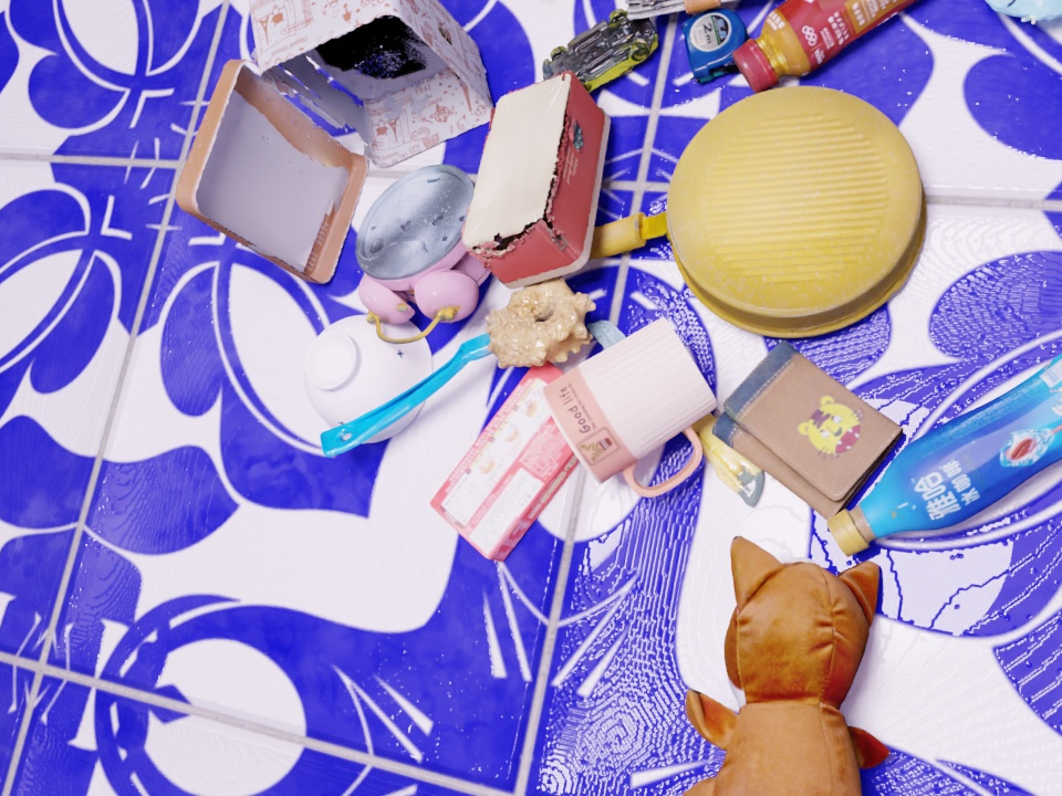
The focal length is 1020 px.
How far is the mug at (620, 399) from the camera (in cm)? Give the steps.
Opposite edges: (566, 439), (695, 360)
Actual span ≈ 11.2 cm
Span in the image = √((695 − 566)² + (439 − 360)²) = 151 px
Distance from the camera = focal length × actual span / span in the image = 1020 × 11.2 / 151 = 75.7 cm
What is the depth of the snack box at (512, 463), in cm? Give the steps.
Opposite edges: (562, 374), (449, 523)
Actual span ≈ 15.1 cm
Span in the image = √((562 − 449)² + (523 − 374)²) = 187 px
Distance from the camera = focal length × actual span / span in the image = 1020 × 15.1 / 187 = 82.4 cm
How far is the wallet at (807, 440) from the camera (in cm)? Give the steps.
Opposite edges: (742, 382), (868, 477)
Actual span ≈ 11.6 cm
Span in the image = √((868 − 742)² + (477 − 382)²) = 158 px
Distance from the camera = focal length × actual span / span in the image = 1020 × 11.6 / 158 = 74.9 cm
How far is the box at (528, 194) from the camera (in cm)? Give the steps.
Opposite edges: (555, 76), (521, 286)
Actual span ≈ 17.0 cm
Span in the image = √((555 − 521)² + (286 − 76)²) = 213 px
Distance from the camera = focal length × actual span / span in the image = 1020 × 17.0 / 213 = 81.4 cm
